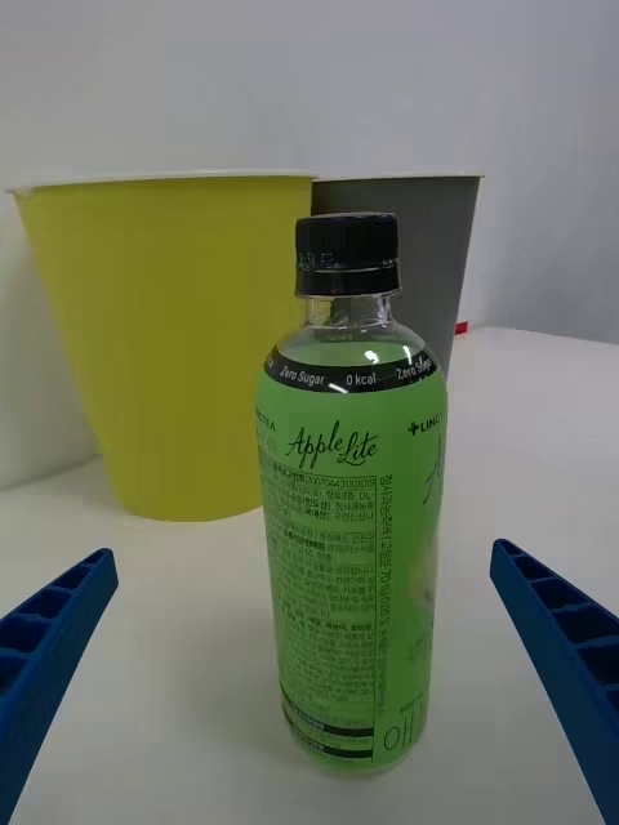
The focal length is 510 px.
Q1. Verify: width of the bottle at pixel (352, 517) > 10 cm?
A1. no

Q2. From this vantage point, how far off is the bottle at pixel (352, 517) (cm)? Round it.
A2. 15 cm

